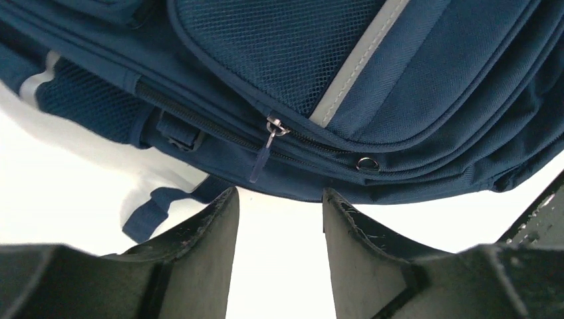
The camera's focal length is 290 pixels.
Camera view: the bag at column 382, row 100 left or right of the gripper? right
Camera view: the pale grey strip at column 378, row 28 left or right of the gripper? right
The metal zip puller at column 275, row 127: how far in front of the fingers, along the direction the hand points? 2.8 cm
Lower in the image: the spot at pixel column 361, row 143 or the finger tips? the finger tips
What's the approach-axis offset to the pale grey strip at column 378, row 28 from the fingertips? 5.9 cm
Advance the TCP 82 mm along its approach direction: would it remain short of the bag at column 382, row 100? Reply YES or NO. NO
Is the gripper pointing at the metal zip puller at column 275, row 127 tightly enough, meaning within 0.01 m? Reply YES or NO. NO
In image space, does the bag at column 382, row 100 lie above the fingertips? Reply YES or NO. YES
